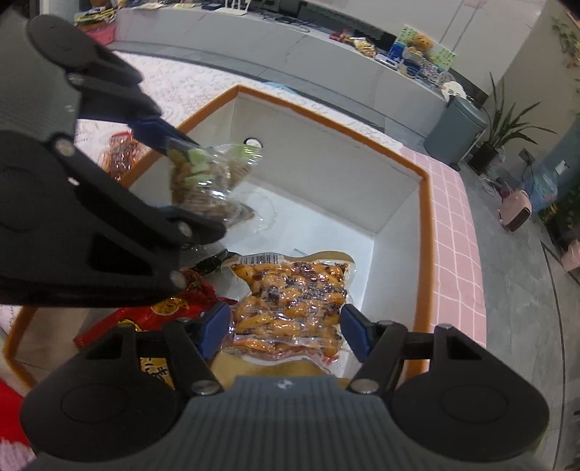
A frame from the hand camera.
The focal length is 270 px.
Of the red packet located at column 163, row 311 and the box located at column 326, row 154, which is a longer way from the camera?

box

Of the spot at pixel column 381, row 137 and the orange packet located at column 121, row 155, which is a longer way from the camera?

spot at pixel column 381, row 137

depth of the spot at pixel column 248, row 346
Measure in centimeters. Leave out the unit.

12.4

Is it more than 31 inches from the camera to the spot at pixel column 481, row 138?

Yep.

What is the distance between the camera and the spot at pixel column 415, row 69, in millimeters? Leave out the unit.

1223

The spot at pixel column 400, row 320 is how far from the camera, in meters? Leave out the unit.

0.177

